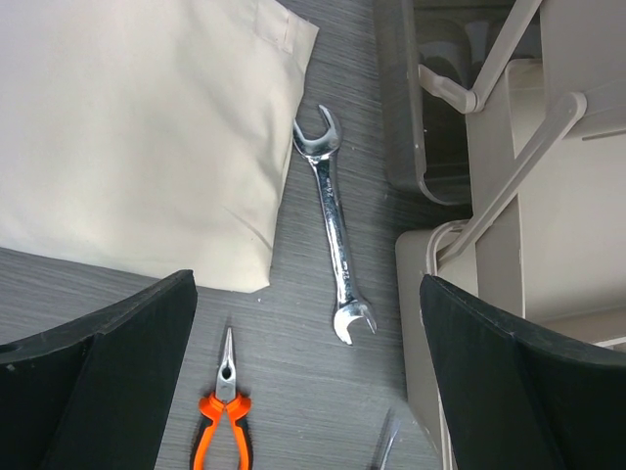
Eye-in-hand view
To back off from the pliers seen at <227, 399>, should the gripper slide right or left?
Right.
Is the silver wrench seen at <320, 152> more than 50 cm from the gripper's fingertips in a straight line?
No.
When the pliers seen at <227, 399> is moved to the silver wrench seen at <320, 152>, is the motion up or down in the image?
Up.
